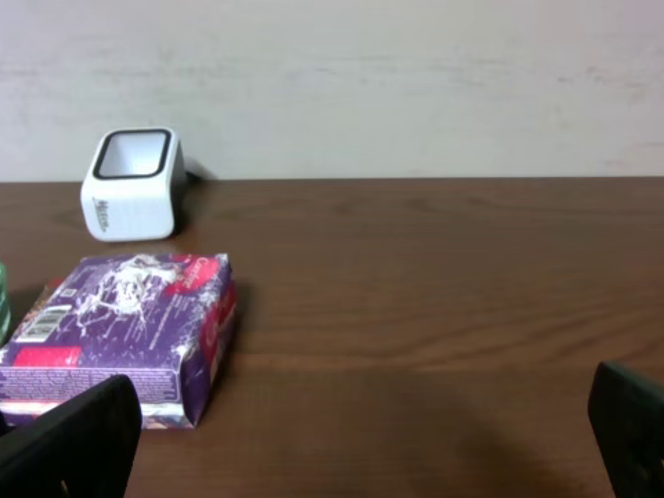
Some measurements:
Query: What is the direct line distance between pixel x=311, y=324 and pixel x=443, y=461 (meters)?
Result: 0.147
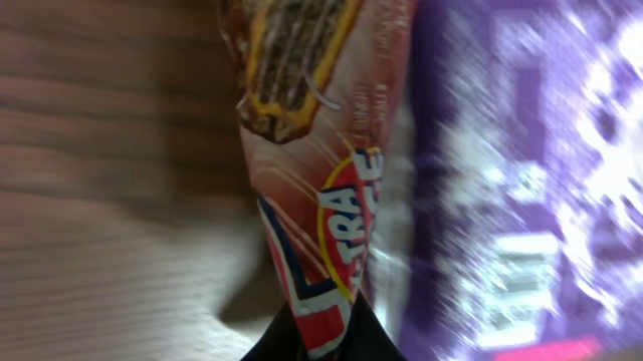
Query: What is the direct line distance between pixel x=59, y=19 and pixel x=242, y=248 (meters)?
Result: 0.092
